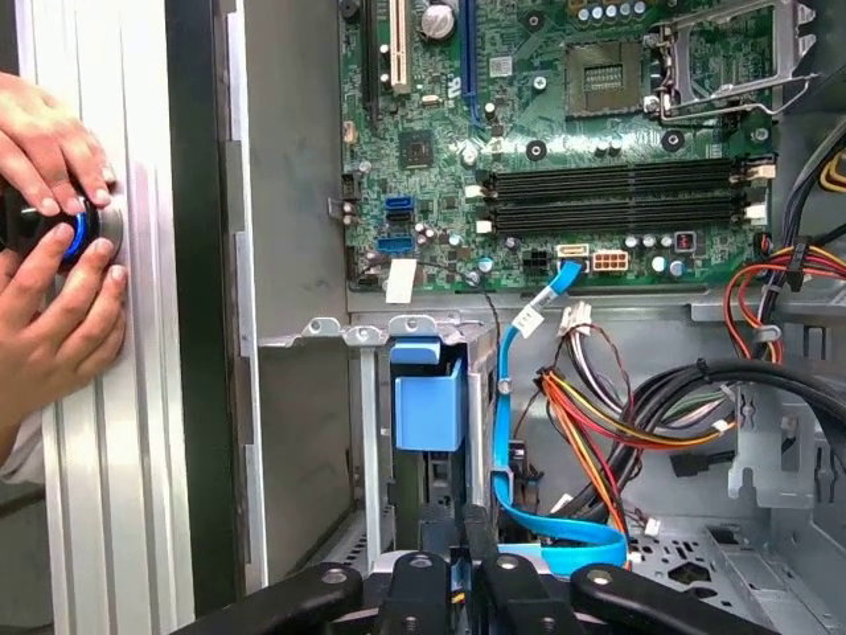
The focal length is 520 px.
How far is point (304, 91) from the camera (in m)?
0.286
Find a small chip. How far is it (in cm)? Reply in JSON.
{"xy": [415, 142], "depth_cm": 31.9}
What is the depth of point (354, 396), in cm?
35.2
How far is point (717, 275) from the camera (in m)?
0.287
